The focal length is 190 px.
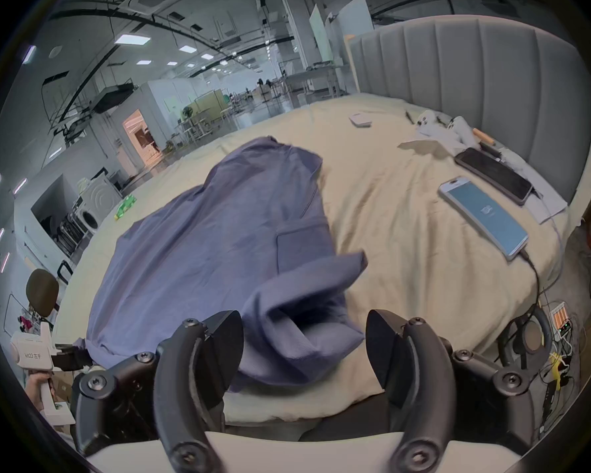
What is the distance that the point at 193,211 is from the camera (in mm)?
359

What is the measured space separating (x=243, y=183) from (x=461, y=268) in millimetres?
410

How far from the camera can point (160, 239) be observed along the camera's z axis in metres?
0.37

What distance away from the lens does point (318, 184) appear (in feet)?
1.03

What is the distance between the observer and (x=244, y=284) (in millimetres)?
216

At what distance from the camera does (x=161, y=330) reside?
19.9 centimetres

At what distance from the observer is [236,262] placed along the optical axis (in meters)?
0.24

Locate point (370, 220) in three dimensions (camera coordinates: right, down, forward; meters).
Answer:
(0.096, -0.020, 0.227)

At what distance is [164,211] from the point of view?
0.44 m

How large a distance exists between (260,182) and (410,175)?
0.28m

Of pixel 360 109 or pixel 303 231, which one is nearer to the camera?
pixel 303 231

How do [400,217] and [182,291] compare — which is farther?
[182,291]

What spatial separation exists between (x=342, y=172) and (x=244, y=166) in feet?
0.73

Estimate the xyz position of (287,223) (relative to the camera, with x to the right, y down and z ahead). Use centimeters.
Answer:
(-1.1, -1.7, 25.4)

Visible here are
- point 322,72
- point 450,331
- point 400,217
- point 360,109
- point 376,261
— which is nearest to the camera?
point 450,331

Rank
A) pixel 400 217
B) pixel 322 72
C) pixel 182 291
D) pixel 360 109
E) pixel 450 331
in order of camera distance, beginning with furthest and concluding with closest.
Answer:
pixel 322 72, pixel 360 109, pixel 182 291, pixel 400 217, pixel 450 331

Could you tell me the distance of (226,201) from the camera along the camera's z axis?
1.210 ft

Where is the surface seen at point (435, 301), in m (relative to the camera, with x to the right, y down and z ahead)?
(0.130, 0.062, 0.138)

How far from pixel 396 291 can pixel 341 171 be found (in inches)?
9.22

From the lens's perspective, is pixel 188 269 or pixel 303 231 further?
pixel 188 269

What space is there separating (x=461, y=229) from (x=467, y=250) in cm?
3.1

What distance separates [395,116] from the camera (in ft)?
1.50

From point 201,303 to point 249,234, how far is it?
0.12 meters
